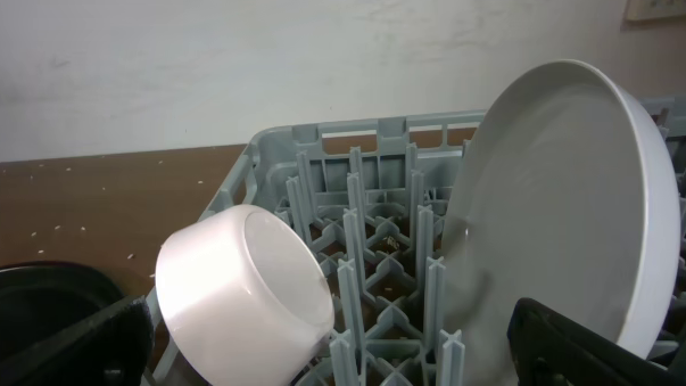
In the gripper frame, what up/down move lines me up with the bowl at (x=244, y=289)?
down 59 mm

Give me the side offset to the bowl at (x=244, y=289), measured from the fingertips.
left 42 mm

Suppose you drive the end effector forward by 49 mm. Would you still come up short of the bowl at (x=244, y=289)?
yes

